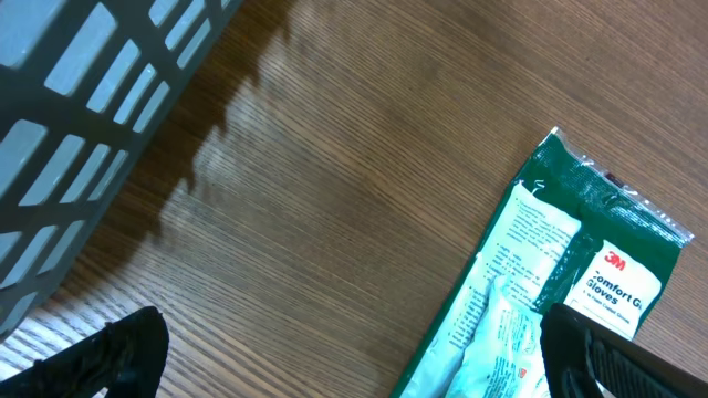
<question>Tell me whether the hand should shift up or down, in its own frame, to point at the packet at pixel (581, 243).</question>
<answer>The gripper should go down.</answer>
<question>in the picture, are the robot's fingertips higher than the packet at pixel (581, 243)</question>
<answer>No.</answer>
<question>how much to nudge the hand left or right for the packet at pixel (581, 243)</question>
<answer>About 15.4 centimetres right.</answer>
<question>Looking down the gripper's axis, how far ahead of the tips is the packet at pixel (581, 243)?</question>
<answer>Approximately 13.3 centimetres.</answer>
